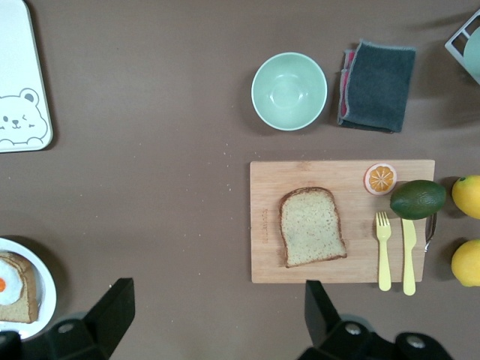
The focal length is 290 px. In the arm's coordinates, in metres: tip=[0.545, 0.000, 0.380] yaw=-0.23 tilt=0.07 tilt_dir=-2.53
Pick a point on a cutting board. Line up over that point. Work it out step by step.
Cutting board: at (274, 179)
Going straight down, the gripper lands at: (243, 179)
Error right in the image ≈ 0.056 m
Error up in the image ≈ 0.001 m
Image right, in the arm's axes = (cos(yaw), sin(yaw)) = (cos(-0.23), sin(-0.23)) = (0.974, -0.228)
Image up, in the arm's axes = (-sin(yaw), cos(yaw)) = (0.228, 0.974)
Move = error right × image right + error up × image up = 0.056 × (0.974, -0.228) + 0.001 × (0.228, 0.974) = (0.055, -0.012) m
New position = tip + move = (0.545, 0.000) + (0.055, -0.012) = (0.600, -0.012) m
Distance to move = √(0.055² + (-0.012)²) = 0.056 m
Lined up already (within 0.02 m)? 0.056 ≥ 0.02, so no
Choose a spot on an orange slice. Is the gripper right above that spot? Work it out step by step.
Orange slice: at (380, 176)
Going straight down, the gripper lands at: (243, 179)
Error right in the image ≈ 0.245 m
Error up in the image ≈ 0.005 m
Image right, in the arm's axes = (cos(yaw), sin(yaw)) = (cos(-0.23), sin(-0.23)) = (0.974, -0.228)
Image up, in the arm's axes = (-sin(yaw), cos(yaw)) = (0.228, 0.974)
Move = error right × image right + error up × image up = 0.245 × (0.974, -0.228) + 0.005 × (0.228, 0.974) = (0.240, -0.051) m
New position = tip + move = (0.545, 0.000) + (0.240, -0.051) = (0.785, -0.051) m
Distance to move = √(0.240² + (-0.051)²) = 0.245 m
Lined up (within 0.02 m)? 0.245 ≥ 0.02, so no
